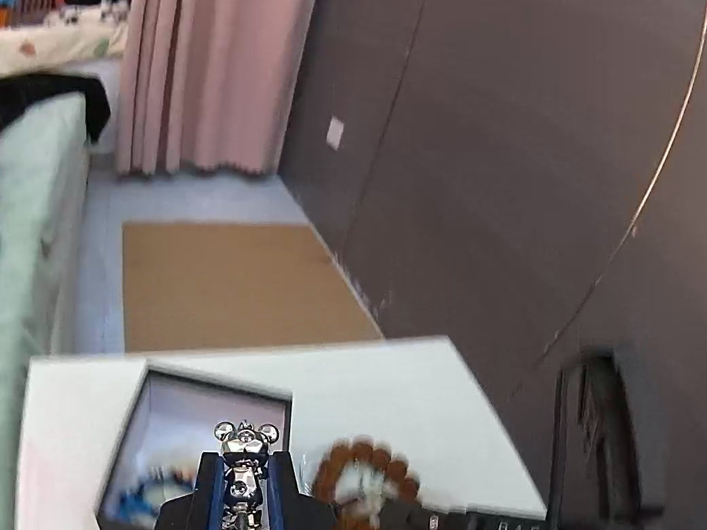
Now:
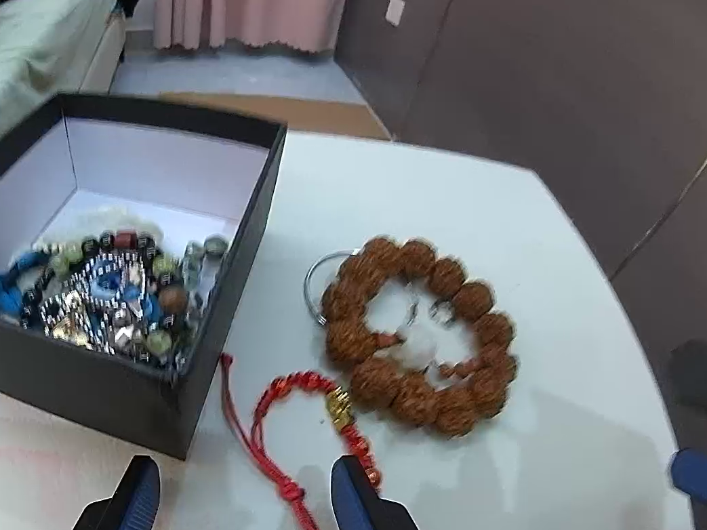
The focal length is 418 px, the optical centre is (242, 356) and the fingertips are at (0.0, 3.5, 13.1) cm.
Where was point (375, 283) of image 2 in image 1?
[338, 472]
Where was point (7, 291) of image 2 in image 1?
[138, 501]
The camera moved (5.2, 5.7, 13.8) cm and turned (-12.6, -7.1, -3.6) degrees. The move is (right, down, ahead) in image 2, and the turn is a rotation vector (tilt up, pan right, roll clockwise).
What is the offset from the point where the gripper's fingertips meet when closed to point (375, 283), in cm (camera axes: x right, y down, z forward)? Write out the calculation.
Same point in image 1: (338, 472)
Lens distortion: too large to triangulate
Depth ≈ 16.4 cm
Right of the camera ≈ 5.5 cm
Down from the camera ≈ -3.0 cm
Offset = (right, down, depth) - fingertips = (5.5, -3.0, 16.4) - (0.0, 3.5, 13.1) = (5.5, -6.5, 3.3) cm
Is that point where the fingertips would close? no
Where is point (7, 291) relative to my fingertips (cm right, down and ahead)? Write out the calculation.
Same point in image 1: (138, 501)
Lens distortion: too large to triangulate
Depth ≈ 14.2 cm
Right of the camera ≈ -9.1 cm
Down from the camera ≈ -2.5 cm
Offset = (right, down, depth) - fingertips = (-9.1, -2.5, 14.2) - (0.0, 3.5, 13.1) = (-9.1, -6.0, 1.1) cm
Is that point where the fingertips would close? no
